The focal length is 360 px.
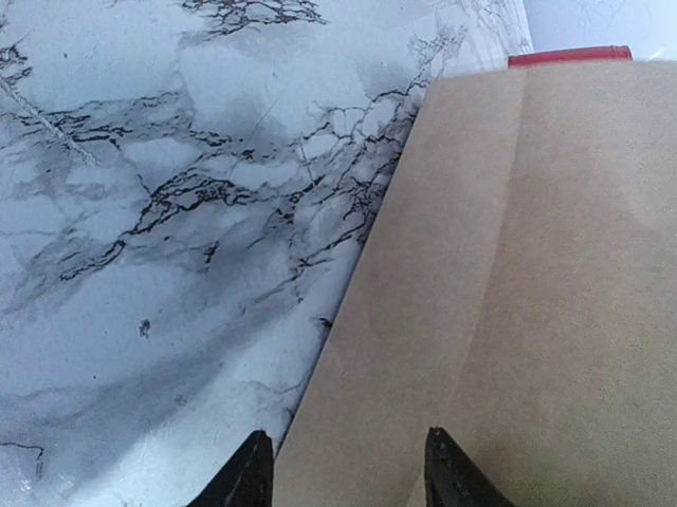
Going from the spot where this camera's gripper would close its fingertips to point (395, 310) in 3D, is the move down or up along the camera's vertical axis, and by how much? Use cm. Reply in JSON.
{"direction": "up", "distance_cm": 3.4}

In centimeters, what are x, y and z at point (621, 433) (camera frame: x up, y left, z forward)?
(-4.3, -6.9, 6.3)

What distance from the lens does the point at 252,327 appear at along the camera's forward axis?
124 mm

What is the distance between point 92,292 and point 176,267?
27 millimetres

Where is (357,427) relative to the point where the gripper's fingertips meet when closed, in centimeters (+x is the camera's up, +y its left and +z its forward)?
(-0.7, -0.3, 2.7)

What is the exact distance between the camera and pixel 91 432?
79mm

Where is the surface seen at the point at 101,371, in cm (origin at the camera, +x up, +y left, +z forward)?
(-3.2, 7.0, 8.3)

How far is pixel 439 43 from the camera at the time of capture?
21.8cm

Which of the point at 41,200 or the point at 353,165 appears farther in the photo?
the point at 353,165

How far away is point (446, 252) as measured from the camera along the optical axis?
13.1cm

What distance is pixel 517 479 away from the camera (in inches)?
3.01

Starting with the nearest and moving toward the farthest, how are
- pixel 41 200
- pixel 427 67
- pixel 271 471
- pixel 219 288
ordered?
pixel 41 200, pixel 271 471, pixel 219 288, pixel 427 67

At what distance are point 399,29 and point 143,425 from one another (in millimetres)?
229

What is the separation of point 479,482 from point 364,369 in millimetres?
72

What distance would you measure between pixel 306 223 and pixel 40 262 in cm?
9.6

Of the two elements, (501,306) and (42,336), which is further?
(501,306)

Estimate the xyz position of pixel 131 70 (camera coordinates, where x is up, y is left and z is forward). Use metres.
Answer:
(0.056, 0.062, 0.081)

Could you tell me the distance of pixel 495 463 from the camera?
83 mm

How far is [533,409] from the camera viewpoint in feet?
0.273

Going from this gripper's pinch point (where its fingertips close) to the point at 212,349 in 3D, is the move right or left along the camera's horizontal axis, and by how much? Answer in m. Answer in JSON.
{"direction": "left", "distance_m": 0.046}

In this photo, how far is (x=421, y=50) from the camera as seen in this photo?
199 mm

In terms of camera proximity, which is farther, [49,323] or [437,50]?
[437,50]

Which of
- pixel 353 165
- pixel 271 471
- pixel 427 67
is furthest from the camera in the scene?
pixel 427 67

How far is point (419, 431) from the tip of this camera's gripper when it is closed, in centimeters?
2.4

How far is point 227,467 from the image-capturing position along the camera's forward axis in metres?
0.071

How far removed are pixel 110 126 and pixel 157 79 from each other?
0.82 inches

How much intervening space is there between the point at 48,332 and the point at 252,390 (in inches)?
2.98
